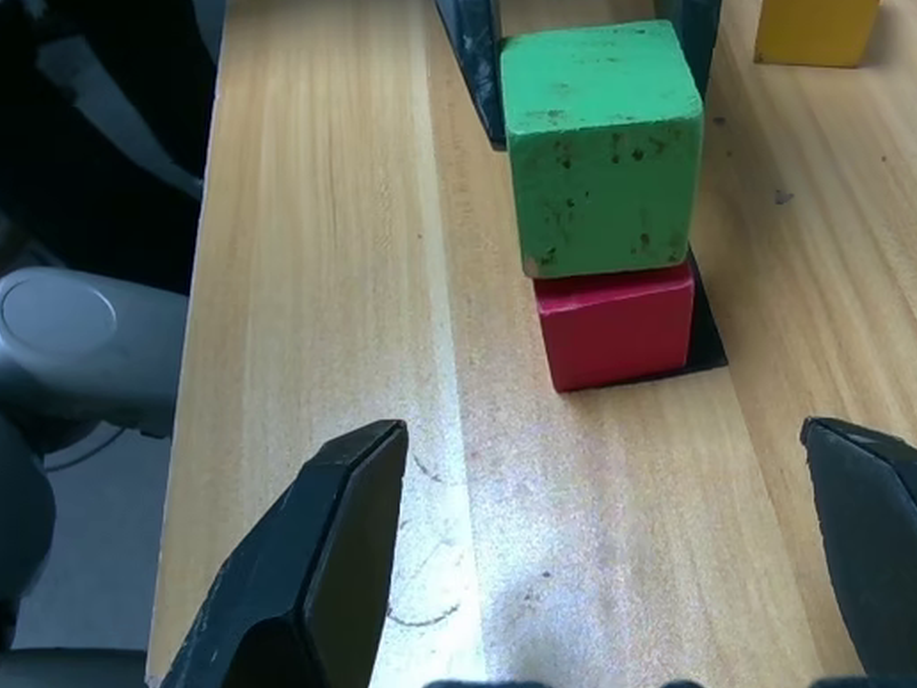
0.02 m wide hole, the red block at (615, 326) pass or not no
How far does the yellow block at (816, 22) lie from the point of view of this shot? Its depth is about 0.244 m.
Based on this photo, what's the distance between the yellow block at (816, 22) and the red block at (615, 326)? Approximately 0.154 m.
